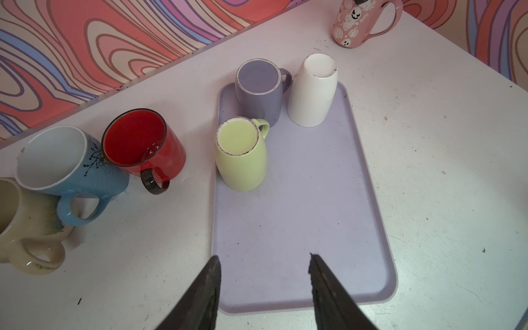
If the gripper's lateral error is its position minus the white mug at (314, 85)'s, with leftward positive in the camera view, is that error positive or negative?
positive

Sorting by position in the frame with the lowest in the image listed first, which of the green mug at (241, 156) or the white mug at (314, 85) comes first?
the green mug

